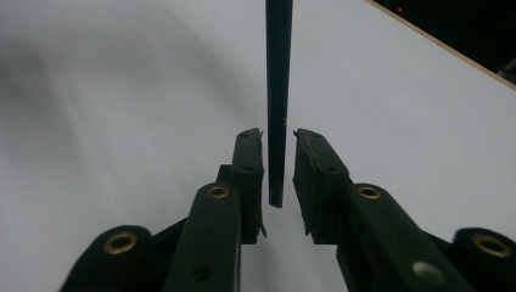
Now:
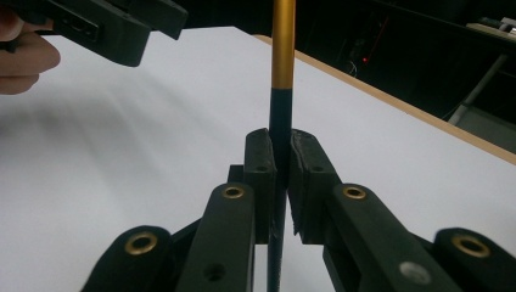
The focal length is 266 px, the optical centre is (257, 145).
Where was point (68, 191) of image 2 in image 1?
[78, 108]
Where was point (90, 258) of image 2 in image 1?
[109, 194]
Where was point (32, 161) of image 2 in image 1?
[31, 65]
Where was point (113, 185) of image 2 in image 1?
[134, 107]
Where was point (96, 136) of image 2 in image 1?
[111, 46]
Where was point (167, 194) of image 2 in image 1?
[201, 125]
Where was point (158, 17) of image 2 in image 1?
moved
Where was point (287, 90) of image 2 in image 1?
moved
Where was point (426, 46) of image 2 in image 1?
out of view
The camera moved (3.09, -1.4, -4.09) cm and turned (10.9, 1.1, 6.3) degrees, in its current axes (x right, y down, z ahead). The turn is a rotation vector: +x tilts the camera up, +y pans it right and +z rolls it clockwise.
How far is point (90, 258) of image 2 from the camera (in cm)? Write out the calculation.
In image 1: (109, 194)
Lens distortion: small
Corrected for the turn = (109, 194) rotated by (-10.9, -1.1, -6.3) degrees = (102, 268)
Shift in x = 102 − 90 = 12 px
Pixels from centre = 102 − 257 = -155 px
Depth = (focal length × move right − pixels from centre × move ahead) / shift = (266 × 3.09 − (-155) × (-4.09)) / 12 = (821.94 − 633.95) / 12 = 187.99 / 12 = 15.7 cm
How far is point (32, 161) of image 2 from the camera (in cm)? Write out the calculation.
In image 1: (31, 65)
Lens distortion: small
Corrected for the turn = (31, 65) rotated by (-10.9, -1.1, -6.3) degrees = (24, 142)
Shift in y = 142 − 161 = -19 px
Pixels from centre = 142 − 145 = -3 px
Depth = (focal length × move down − pixels from centre × move ahead) / shift = (266 × (-1.4) − (-3) × (-4.09)) / (-19) = (-372.4 − 12.27) / (-19) = -384.67 / (-19) = 20.2 cm
